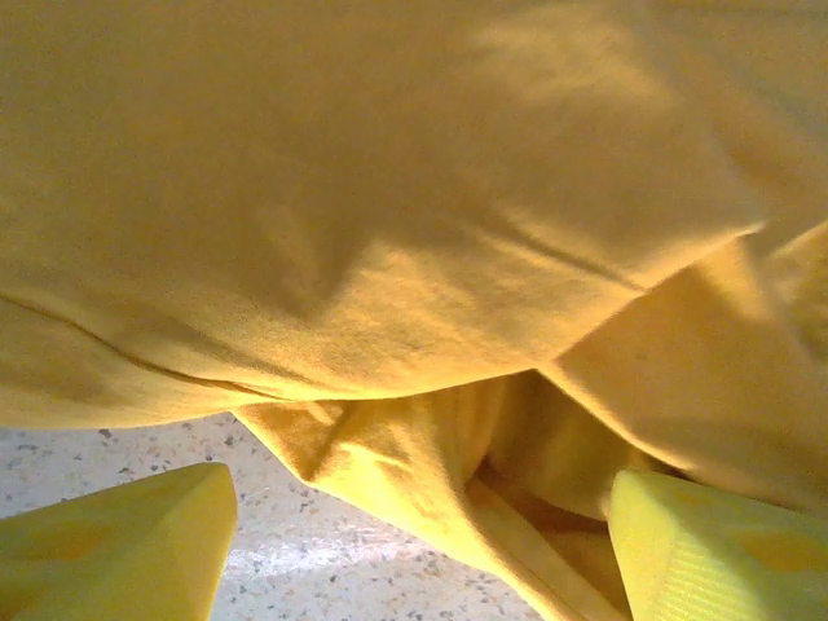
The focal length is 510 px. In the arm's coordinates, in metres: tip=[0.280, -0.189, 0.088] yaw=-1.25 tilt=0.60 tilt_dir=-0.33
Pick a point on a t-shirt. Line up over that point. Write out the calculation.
T-shirt: pixel (388, 233)
Spot straight below the gripper: (353, 434)
Offset right in the picture ≈ -0.002 m
Offset up in the picture ≈ 0.050 m
Picture right, in the arm's axes = (cos(yaw), sin(yaw)) = (cos(-1.25), sin(-1.25)) = (0.315, -0.949)
Picture up, in the arm's axes = (-sin(yaw), cos(yaw)) = (0.949, 0.315)
Move = offset right × picture right + offset up × picture up = -0.002 × (0.315, -0.949) + 0.050 × (0.949, 0.315) = (0.047, 0.018) m
Target = tip + move = (0.280, -0.189) + (0.047, 0.018) = (0.327, -0.171) m
Distance to move = √(0.047² + 0.018²) = 0.050 m
Lined up already (within 0.02 m)? 0.050 ≥ 0.02, so no
